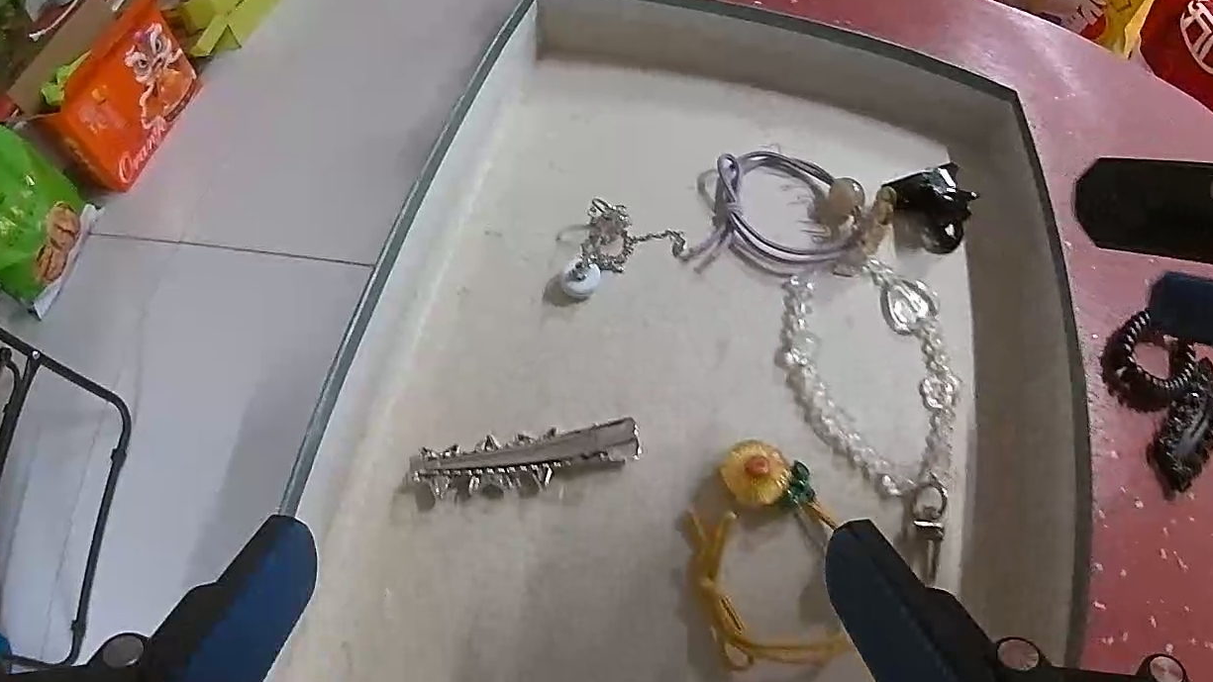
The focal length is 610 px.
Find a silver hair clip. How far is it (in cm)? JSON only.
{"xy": [497, 466], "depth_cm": 16.3}
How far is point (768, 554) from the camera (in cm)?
15.3
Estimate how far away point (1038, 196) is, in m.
0.170
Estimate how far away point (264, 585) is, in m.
0.084
